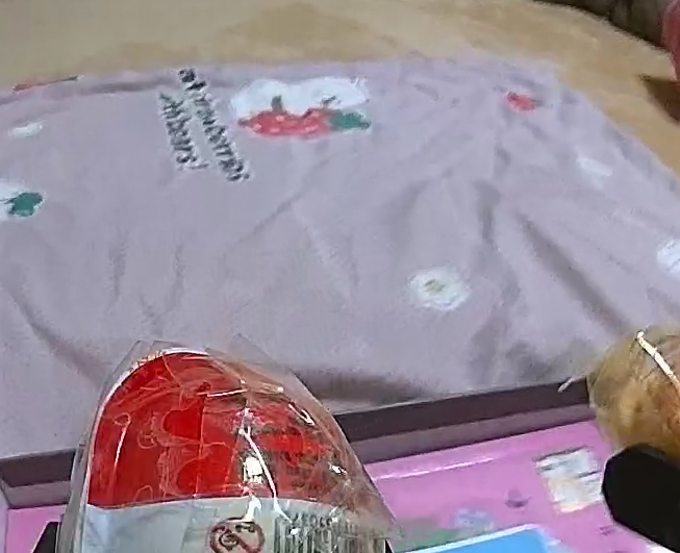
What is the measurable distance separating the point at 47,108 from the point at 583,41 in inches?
38.20

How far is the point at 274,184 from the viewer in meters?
0.47

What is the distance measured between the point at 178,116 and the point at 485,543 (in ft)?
1.49

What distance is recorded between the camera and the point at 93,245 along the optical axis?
0.38 metres

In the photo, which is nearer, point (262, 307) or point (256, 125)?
point (262, 307)

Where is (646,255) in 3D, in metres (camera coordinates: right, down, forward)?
(0.232, -0.022, 0.447)

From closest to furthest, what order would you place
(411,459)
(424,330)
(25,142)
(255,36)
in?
(411,459) < (424,330) < (25,142) < (255,36)

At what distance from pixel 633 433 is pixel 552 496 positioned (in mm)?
160

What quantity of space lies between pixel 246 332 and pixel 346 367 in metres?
0.06

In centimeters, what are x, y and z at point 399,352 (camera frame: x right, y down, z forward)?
(3.1, 3.8, 32.9)

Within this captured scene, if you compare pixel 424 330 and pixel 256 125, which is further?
pixel 256 125

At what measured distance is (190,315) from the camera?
1.101ft

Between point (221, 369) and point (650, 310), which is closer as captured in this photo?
point (221, 369)

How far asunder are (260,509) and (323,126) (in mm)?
513

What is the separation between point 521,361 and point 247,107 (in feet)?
1.22

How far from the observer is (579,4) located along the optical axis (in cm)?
147.4

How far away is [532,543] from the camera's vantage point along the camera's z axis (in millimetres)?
254

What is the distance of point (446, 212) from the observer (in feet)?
1.48

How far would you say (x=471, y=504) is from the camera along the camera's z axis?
267mm

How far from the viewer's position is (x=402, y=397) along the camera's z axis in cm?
30.6

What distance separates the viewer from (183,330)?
1.065 ft

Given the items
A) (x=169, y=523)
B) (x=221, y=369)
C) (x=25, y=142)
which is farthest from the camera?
(x=25, y=142)

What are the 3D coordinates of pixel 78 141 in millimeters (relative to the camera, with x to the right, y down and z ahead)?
(-216, -121, 509)
